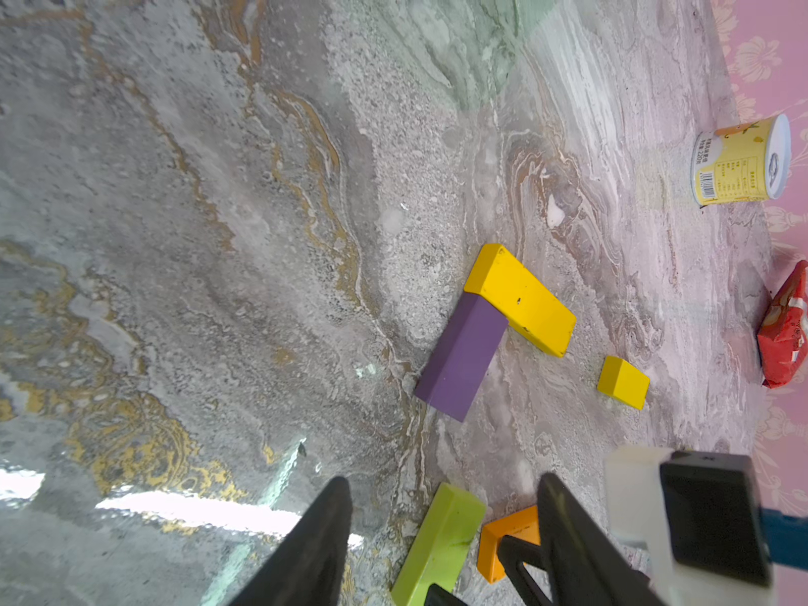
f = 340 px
Distance from the fingertips to the purple block at [462, 356]: 9 cm.
In this image, the yellow block at [520, 299] sits on the gripper's right.
The approach depth from the fingertips to the yellow block at [520, 299] is about 12 cm.
